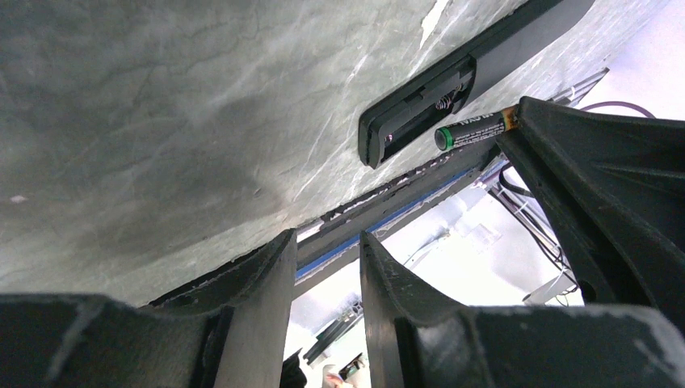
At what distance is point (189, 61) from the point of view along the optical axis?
7.3 centimetres

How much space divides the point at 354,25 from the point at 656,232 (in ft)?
0.402

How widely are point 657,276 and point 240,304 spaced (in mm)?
137

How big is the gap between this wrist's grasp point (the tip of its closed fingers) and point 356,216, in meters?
0.097

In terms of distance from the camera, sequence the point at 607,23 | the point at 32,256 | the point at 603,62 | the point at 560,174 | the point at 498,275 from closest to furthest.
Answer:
1. the point at 32,256
2. the point at 560,174
3. the point at 607,23
4. the point at 603,62
5. the point at 498,275

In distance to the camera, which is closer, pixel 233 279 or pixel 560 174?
pixel 233 279

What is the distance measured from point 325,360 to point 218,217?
3.077ft

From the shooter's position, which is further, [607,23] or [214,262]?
[607,23]

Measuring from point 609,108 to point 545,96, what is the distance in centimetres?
34.9

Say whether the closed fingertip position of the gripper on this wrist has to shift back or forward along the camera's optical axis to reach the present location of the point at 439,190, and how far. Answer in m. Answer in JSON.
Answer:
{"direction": "forward", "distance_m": 0.207}

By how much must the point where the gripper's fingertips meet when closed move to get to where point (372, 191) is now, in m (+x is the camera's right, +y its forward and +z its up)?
(0.027, 0.081, 0.021)

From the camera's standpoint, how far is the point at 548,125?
0.462 feet

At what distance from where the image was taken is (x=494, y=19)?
154 millimetres

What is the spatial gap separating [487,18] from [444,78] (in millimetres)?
35

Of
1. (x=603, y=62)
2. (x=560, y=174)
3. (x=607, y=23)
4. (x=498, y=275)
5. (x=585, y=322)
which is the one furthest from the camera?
(x=498, y=275)

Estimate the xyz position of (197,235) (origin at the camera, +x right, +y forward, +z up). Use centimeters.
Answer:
(-5.3, 12.7, -1.4)

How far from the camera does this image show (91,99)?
6.6 centimetres

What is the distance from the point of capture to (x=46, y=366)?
0.030 m

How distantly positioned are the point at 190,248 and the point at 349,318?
667mm

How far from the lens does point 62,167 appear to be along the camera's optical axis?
0.072m

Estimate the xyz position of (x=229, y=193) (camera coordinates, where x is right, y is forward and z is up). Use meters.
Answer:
(-0.039, 0.120, 0.001)

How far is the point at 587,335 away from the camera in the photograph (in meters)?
0.032

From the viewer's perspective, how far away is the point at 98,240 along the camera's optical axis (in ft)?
0.314

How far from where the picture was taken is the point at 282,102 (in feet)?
0.337

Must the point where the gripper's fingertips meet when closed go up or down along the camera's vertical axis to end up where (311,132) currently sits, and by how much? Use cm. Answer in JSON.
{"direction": "up", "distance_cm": 4.0}

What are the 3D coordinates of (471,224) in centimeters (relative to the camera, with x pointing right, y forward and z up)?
(32.6, 87.4, -7.1)

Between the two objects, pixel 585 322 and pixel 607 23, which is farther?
pixel 607 23
